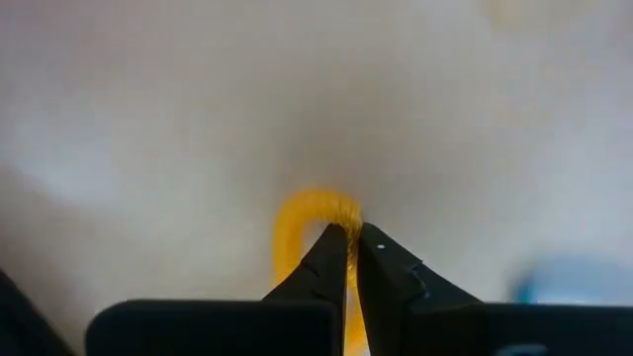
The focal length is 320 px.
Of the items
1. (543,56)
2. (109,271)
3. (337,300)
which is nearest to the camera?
(337,300)

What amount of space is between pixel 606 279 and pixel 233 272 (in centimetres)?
14.1

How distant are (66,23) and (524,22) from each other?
149mm

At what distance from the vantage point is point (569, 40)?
0.099m

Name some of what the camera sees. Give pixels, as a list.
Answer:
- yellow rubber band (316, 214)

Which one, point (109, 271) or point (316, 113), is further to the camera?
point (109, 271)

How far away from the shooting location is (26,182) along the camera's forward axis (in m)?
0.122

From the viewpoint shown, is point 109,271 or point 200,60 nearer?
point 200,60

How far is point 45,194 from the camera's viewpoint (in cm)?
12.3

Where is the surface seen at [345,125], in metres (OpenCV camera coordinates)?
(0.009, -0.019, 0.110)

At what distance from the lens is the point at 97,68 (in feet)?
0.361

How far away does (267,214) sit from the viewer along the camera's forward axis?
0.392 ft

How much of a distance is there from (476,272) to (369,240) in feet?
0.191

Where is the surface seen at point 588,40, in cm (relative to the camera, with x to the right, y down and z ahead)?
(8.4, -4.4, 9.8)

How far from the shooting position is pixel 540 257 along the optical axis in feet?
0.385

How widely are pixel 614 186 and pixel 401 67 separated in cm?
8.5

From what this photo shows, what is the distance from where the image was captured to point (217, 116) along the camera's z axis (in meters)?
0.112

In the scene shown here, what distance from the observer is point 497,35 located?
10.0 centimetres
